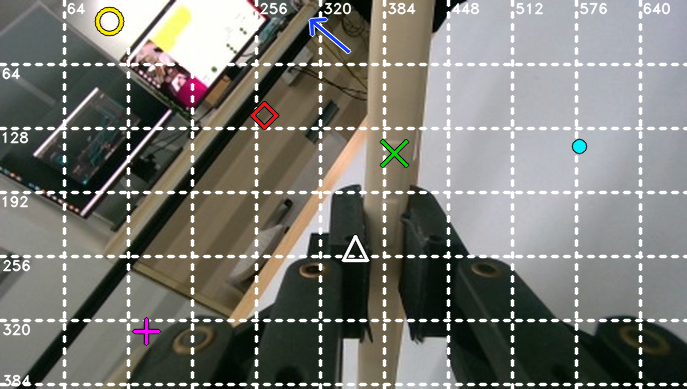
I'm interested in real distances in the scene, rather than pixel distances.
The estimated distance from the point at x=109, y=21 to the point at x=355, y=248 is 10.0 feet.
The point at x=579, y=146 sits 0.7 feet from the camera.
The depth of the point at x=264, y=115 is 4.7 feet.
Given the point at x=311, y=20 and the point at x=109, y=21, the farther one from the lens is the point at x=109, y=21.
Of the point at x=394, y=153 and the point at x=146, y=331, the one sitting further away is the point at x=146, y=331.
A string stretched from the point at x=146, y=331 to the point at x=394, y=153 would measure 4.8 feet.
